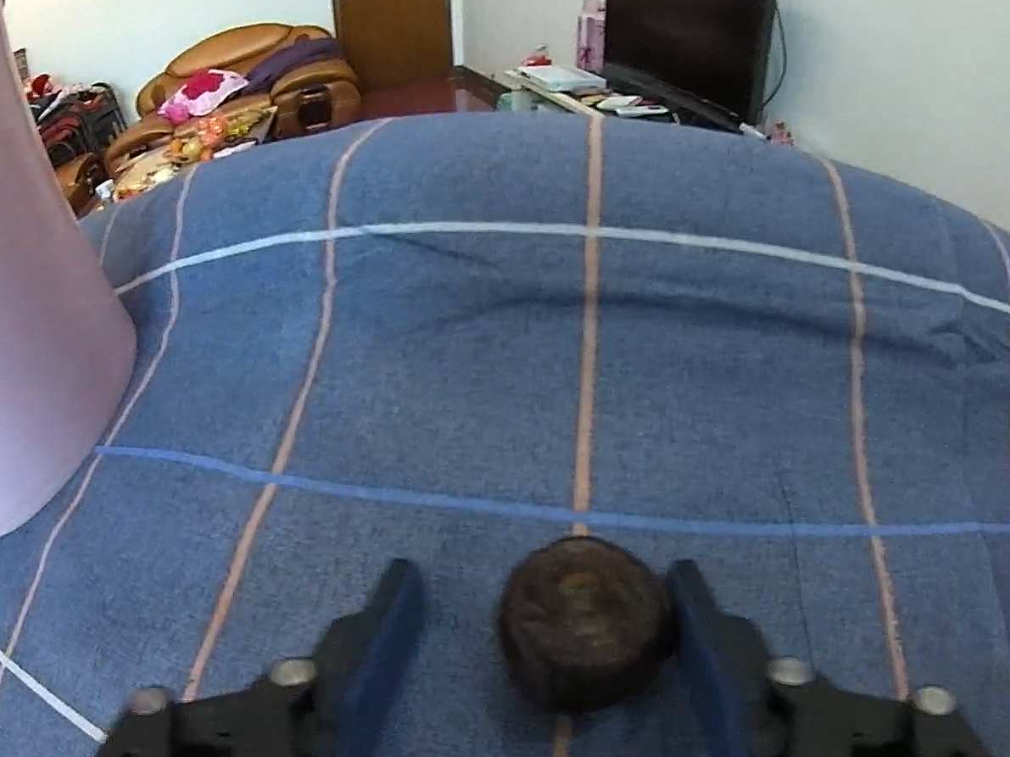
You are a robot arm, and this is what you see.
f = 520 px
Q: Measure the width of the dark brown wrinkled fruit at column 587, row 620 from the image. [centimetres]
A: The dark brown wrinkled fruit at column 587, row 620: about 4 centimetres.
